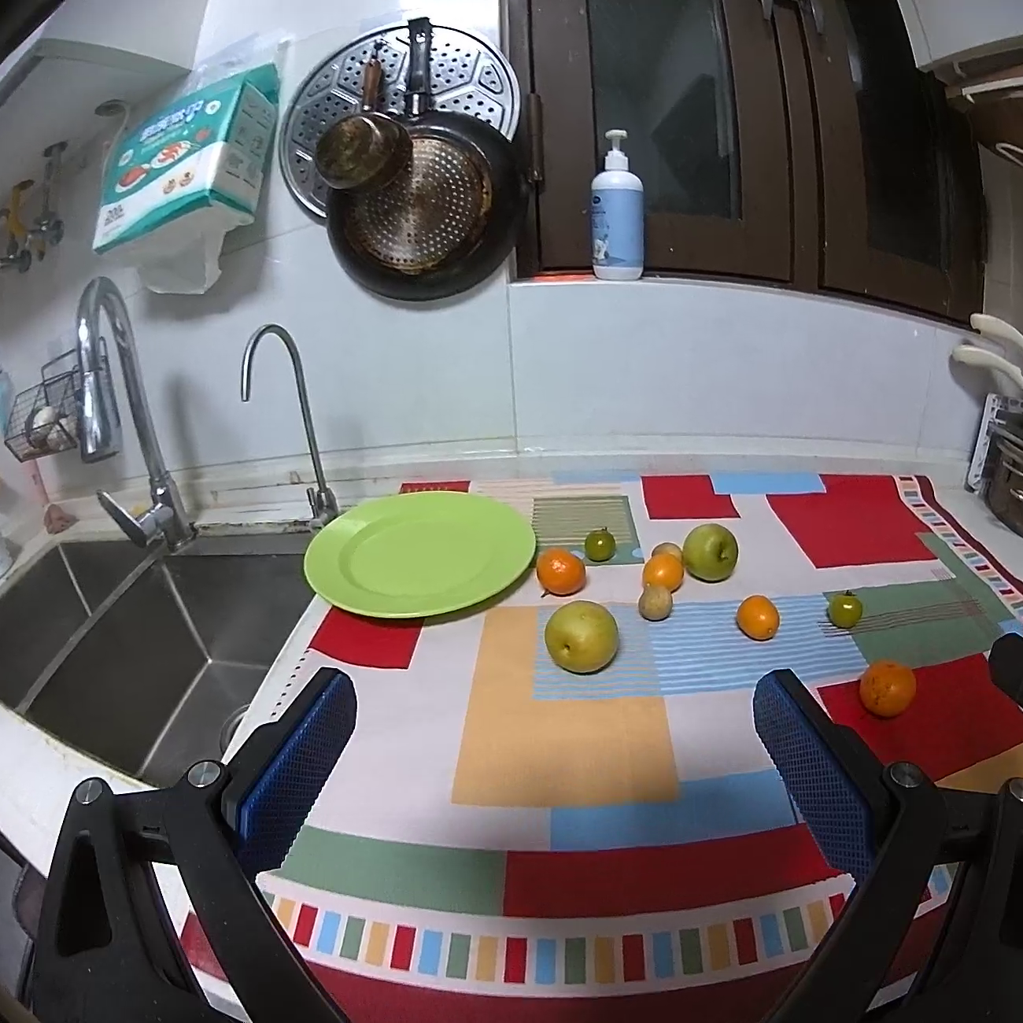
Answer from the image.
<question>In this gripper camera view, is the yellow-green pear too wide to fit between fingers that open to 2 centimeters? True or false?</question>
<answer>true</answer>
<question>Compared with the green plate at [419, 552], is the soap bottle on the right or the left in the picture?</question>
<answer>right</answer>
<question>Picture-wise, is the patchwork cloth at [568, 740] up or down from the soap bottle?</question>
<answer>down</answer>
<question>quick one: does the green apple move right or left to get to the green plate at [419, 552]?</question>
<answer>left</answer>
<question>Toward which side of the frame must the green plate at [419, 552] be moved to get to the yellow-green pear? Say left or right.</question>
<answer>right</answer>
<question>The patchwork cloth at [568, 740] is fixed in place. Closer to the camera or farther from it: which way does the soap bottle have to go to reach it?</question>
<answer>closer</answer>
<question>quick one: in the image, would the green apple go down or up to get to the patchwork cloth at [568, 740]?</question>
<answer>down</answer>
